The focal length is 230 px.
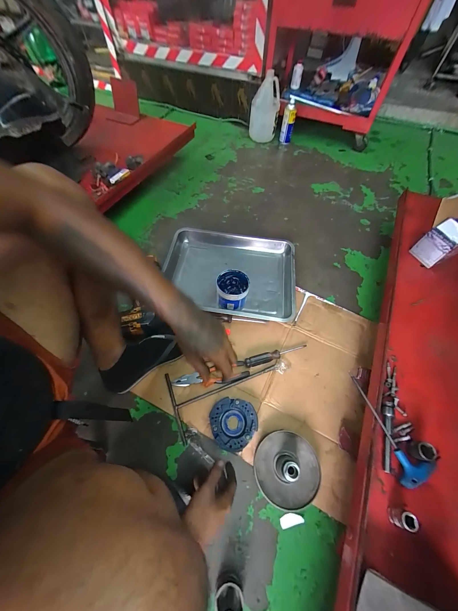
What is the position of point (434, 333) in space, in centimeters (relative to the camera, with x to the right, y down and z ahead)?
(50.3, 6.9, 55.1)

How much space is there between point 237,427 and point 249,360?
0.168 m

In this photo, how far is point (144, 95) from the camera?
1618 millimetres

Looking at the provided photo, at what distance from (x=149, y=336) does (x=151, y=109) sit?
6.235ft

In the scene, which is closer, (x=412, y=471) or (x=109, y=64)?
(x=412, y=471)

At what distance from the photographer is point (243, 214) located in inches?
38.79

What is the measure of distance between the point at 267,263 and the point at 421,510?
705 millimetres

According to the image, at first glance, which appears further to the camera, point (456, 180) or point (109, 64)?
point (109, 64)

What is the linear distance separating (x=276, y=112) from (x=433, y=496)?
1.512m

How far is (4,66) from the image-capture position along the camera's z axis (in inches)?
20.24

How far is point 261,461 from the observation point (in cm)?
50.8

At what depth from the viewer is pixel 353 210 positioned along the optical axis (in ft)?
3.283

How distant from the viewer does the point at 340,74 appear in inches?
56.06

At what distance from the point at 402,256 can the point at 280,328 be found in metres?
0.429

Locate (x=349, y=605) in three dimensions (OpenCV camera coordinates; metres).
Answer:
(0.173, 0.432, 0.325)

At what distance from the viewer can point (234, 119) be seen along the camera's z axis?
4.498ft

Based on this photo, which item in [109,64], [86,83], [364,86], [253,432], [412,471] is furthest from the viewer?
[109,64]

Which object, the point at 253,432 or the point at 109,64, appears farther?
the point at 109,64

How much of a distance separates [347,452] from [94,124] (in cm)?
158.8

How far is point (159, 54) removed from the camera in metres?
1.336

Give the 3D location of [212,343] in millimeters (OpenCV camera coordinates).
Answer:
(-29, 65, 385)

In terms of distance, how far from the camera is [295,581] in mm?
436

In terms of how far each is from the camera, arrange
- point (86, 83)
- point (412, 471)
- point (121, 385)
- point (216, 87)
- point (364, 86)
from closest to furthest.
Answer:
point (412, 471)
point (121, 385)
point (86, 83)
point (364, 86)
point (216, 87)
